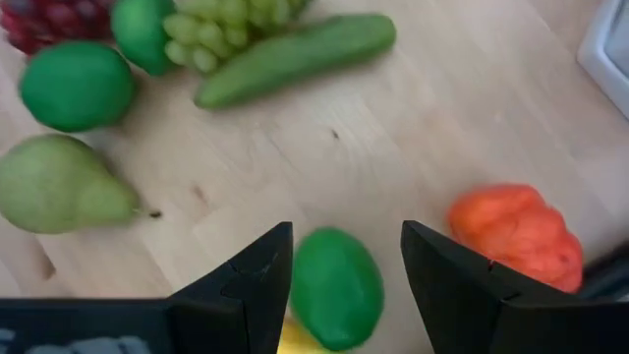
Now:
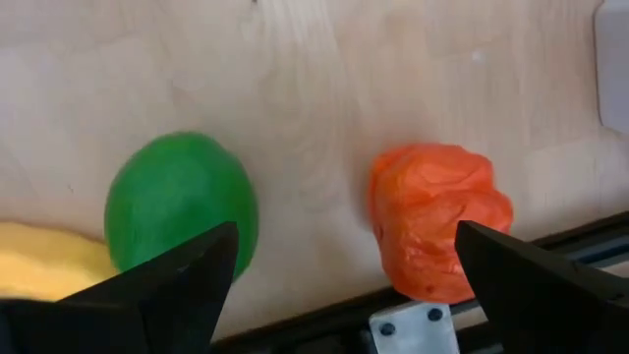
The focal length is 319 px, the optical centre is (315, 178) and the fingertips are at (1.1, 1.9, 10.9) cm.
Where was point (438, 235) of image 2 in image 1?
[508, 246]
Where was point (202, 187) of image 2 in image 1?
[342, 259]
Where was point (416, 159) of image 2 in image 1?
[476, 200]
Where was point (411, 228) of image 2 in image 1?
[487, 247]
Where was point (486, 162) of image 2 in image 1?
[527, 187]
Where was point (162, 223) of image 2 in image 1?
[322, 283]
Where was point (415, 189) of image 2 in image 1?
[481, 220]
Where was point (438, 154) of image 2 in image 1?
[490, 192]
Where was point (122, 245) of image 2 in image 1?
[304, 310]
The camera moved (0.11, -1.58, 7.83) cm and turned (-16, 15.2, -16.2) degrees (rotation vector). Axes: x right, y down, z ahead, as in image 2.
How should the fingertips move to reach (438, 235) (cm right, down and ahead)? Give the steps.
In image 1: (508, 246)
Lens distortion: small
Corrected for the turn = (508, 246) rotated by (16, -15.2, 16.2) degrees = (392, 187)
Disparity in y = 187 - 235 = -48 px
Pixels from centre = 187 - 178 = 9 px
Depth = (focal length * move down - pixels from centre * move ahead) / disparity = (319 * (-1.58) - 9 * 7.83) / (-48) = (-504.02 - 70.47) / (-48) = -574.49 / (-48) = 12.0 cm
Right of the camera = (x - centre x) * depth / focal length = (438 - 315) * 12.0 / 319 = 4.6 cm
Down from the camera = (y - centre y) * depth / focal length = (235 - 178) * 12.0 / 319 = 2.1 cm
From the fingertips = (right, down, depth) - fingertips = (4.6, 2.1, 12.0) - (1.1, 1.9, 10.9) = (3.5, 0.2, 1.1) cm
Between the fingers? maybe
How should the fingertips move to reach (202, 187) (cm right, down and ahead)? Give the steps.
In image 1: (342, 259)
Lens distortion: small
Corrected for the turn = (342, 259) rotated by (16, -15.2, 16.2) degrees = (247, 162)
Disparity in x = 247 - 202 = 45 px
Pixels from centre = 247 - 315 = -68 px
Depth = (focal length * move right - pixels from centre * move ahead) / disparity = (319 * 0.11 - (-68) * 7.83) / 45 = (35.09 - (-532.44)) / 45 = 567.53 / 45 = 12.6 cm
Right of the camera = (x - centre x) * depth / focal length = (202 - 315) * 12.6 / 319 = -4.5 cm
Down from the camera = (y - centre y) * depth / focal length = (187 - 178) * 12.6 / 319 = 0.4 cm
From the fingertips = (right, down, depth) - fingertips = (-4.5, 0.4, 12.6) - (1.1, 1.9, 10.9) = (-5.6, -1.5, 1.7) cm
Between the fingers? no
